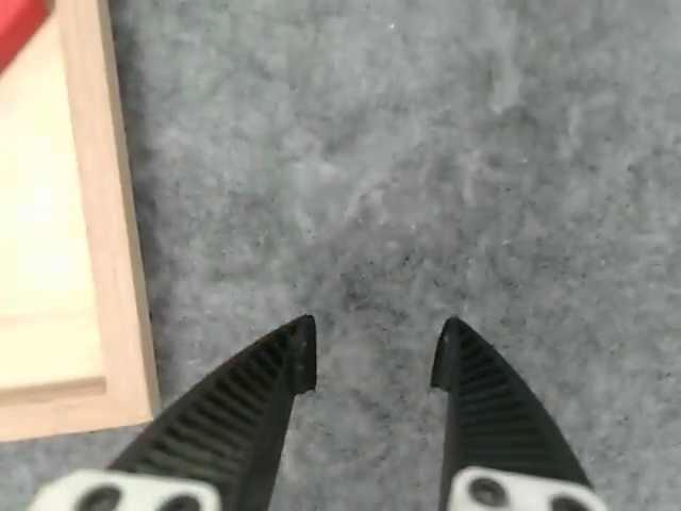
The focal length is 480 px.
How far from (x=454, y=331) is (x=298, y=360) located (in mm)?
40

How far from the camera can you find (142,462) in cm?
7.9

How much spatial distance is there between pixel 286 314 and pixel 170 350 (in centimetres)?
3.4

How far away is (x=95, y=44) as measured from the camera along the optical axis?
0.12 meters

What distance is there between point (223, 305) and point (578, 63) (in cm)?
12.3

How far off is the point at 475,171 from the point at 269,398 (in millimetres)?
87

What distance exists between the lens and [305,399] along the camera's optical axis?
0.14m

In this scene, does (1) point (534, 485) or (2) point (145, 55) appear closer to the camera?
(1) point (534, 485)

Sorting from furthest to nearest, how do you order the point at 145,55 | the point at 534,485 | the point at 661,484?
the point at 661,484 → the point at 145,55 → the point at 534,485

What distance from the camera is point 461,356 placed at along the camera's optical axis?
11.2 cm

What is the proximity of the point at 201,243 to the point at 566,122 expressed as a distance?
111 millimetres

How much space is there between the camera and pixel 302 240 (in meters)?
0.14

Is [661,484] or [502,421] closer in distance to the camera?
[502,421]

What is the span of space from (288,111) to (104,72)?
4.7cm

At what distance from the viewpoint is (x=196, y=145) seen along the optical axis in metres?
0.13

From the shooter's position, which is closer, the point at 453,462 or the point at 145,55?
the point at 453,462

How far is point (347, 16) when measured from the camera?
0.13 m

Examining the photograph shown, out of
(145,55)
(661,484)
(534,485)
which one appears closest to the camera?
(534,485)

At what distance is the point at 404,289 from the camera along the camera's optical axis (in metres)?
0.14

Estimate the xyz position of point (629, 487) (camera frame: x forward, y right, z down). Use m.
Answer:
(0.156, 0.095, 0.077)

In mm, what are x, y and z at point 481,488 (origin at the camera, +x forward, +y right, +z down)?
(75, 23, 37)

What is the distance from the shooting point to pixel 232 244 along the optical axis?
13.6 centimetres

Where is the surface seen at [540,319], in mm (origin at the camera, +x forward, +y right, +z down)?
(148, 62, 21)
